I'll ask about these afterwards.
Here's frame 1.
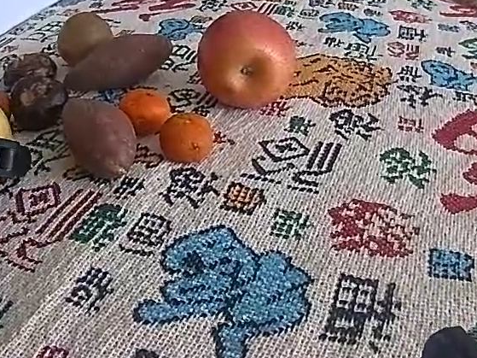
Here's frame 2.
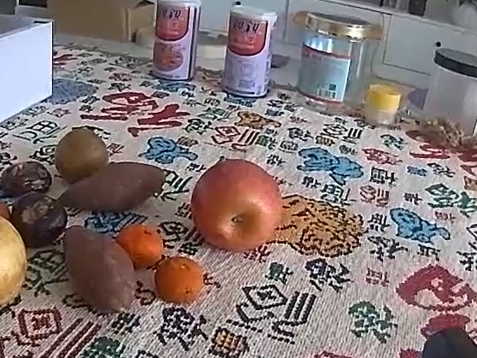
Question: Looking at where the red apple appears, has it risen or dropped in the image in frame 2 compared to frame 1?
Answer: Dropped

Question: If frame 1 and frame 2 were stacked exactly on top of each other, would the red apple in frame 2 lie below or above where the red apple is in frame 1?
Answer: Below

